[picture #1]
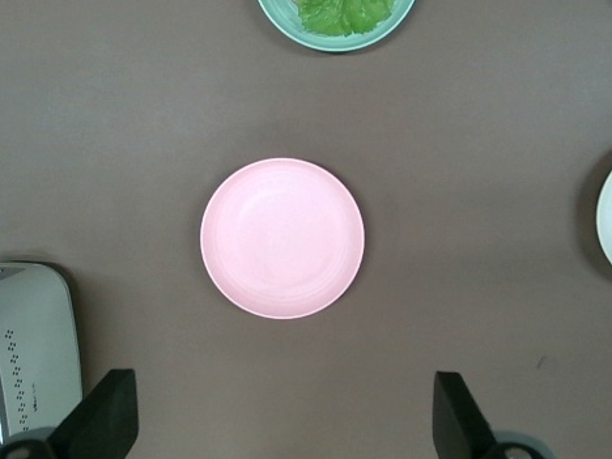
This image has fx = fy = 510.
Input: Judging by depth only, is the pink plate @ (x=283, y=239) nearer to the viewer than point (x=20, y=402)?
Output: No
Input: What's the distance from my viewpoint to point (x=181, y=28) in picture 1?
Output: About 23.7 in
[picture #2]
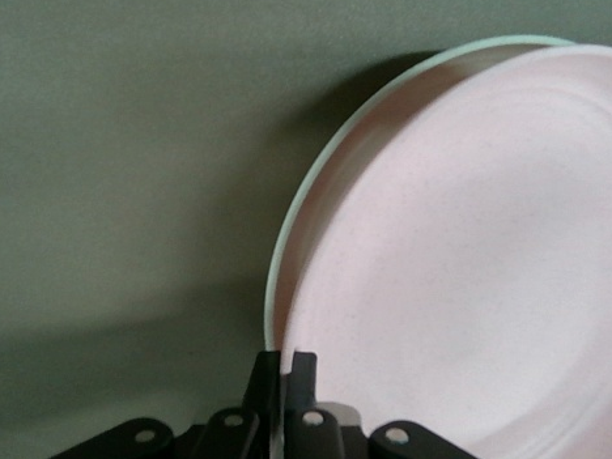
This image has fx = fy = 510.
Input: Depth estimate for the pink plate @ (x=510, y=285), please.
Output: About 7.8 in
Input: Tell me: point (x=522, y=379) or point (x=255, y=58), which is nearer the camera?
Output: Point (x=255, y=58)
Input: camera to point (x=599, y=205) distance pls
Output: About 7.7 in
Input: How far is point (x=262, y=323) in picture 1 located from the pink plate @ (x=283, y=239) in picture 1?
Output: About 4.5 in
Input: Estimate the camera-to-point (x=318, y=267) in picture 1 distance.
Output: About 25.3 in
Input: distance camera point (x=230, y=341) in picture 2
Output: About 7.8 in
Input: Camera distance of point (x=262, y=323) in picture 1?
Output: About 26.1 in
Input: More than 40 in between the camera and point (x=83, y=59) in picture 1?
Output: No
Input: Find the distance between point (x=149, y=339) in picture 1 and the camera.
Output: About 26.3 in
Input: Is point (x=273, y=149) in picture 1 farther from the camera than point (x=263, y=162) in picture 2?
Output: Yes
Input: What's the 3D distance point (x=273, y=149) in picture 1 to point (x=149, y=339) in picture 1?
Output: About 11.6 in
